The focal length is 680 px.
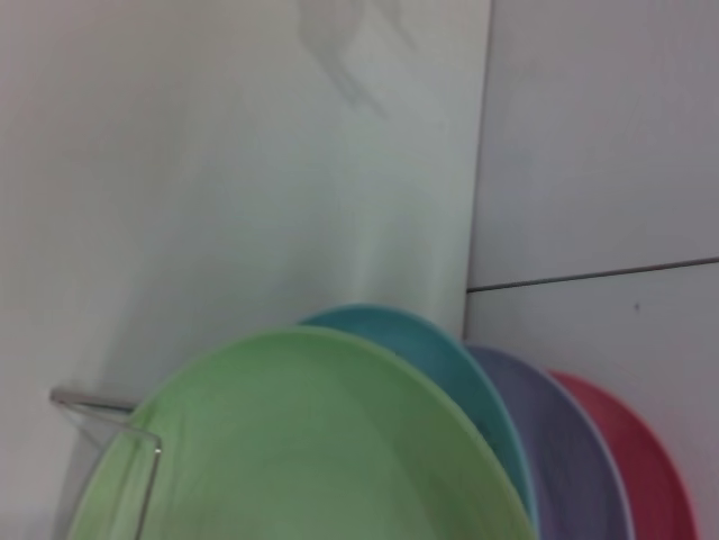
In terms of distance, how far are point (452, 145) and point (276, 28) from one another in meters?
0.186

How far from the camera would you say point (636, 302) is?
452 mm

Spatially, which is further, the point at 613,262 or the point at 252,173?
the point at 613,262

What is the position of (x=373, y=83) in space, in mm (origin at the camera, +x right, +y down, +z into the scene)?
(5, -136, 493)

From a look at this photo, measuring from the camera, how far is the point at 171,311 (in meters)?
0.356

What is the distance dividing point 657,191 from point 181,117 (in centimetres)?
31.2

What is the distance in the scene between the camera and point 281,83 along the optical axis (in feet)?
1.408

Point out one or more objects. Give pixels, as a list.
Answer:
- green plate [303,450]

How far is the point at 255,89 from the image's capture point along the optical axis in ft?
1.356

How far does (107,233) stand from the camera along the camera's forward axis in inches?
13.27

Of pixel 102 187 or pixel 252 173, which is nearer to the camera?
pixel 102 187

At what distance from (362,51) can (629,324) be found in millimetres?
264

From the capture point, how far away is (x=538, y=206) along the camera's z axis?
52.6 cm

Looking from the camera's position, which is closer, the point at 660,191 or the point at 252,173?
the point at 252,173

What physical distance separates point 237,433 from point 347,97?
0.878ft

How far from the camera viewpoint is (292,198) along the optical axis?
0.425 m

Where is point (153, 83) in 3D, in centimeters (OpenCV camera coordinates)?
(-11.4, -10.0, 36.5)

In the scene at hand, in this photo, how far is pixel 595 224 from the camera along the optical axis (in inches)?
19.21
